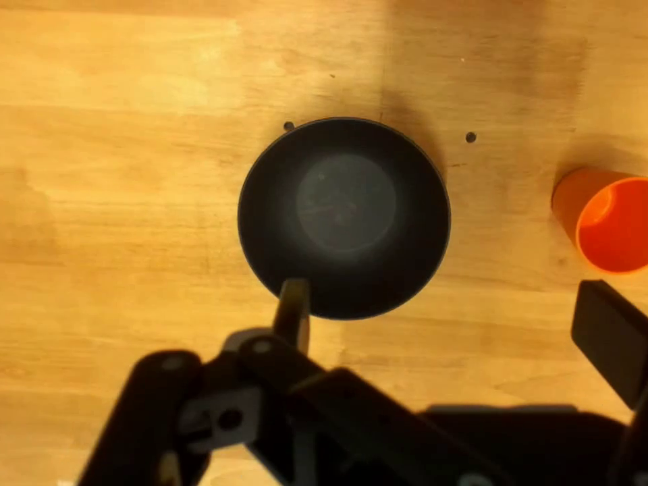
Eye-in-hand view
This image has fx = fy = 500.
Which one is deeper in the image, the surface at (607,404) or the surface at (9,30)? The surface at (607,404) is more distant.
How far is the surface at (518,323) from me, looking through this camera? Somewhere near 491 mm.
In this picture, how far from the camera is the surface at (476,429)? Looks like 89 mm.
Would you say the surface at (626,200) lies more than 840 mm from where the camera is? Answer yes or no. no
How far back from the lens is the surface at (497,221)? 456 mm, roughly.
